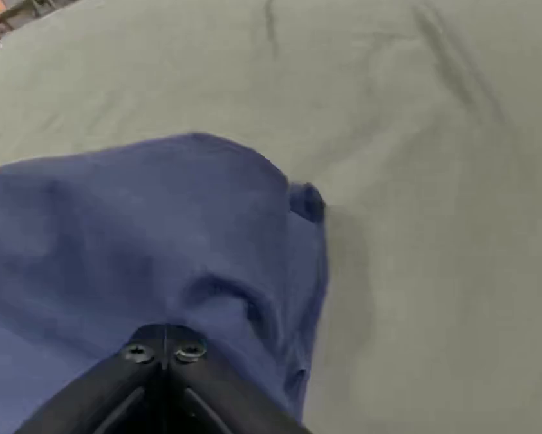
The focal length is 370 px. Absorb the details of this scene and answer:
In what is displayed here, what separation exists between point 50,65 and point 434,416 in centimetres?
60.1

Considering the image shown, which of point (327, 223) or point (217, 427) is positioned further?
point (327, 223)

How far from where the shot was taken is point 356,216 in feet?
0.570

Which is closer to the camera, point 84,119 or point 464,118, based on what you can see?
point 464,118

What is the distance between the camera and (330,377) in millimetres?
129

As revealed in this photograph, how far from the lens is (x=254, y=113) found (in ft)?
0.799

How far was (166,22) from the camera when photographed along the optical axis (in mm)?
433

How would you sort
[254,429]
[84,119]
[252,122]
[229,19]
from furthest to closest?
1. [229,19]
2. [84,119]
3. [252,122]
4. [254,429]

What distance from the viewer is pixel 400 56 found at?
254mm

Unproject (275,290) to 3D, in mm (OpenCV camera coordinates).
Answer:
(3, 28, 140)

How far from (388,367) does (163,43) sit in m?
0.392

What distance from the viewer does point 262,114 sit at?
0.787 ft

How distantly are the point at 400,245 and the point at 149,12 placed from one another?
536mm

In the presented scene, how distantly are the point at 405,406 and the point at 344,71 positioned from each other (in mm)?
219

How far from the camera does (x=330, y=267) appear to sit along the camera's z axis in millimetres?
160

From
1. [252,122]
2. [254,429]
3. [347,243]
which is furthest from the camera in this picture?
[252,122]

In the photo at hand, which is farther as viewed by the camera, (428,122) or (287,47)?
(287,47)

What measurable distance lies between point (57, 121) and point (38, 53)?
15.36 inches

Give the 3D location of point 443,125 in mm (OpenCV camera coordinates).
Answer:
(103, -49, 200)

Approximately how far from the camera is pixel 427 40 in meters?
0.263

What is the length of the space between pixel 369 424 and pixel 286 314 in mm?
52

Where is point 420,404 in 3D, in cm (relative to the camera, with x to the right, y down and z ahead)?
(5.7, 6.6, 11.6)

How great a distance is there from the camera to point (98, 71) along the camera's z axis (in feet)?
1.213
